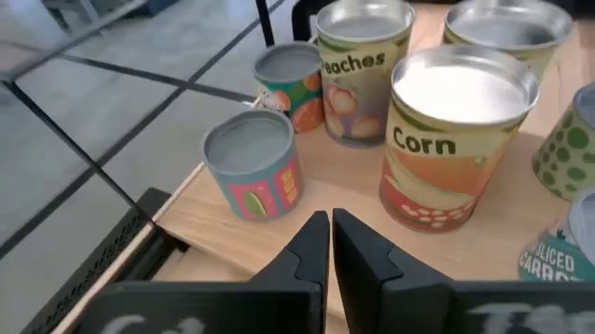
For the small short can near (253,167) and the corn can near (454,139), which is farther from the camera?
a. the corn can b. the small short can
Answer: b.
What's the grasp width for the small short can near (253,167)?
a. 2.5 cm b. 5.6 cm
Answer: b.
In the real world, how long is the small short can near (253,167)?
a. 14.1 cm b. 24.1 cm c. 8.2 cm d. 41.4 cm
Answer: c.
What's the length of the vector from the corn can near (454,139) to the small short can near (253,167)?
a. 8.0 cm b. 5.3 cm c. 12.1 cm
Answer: c.
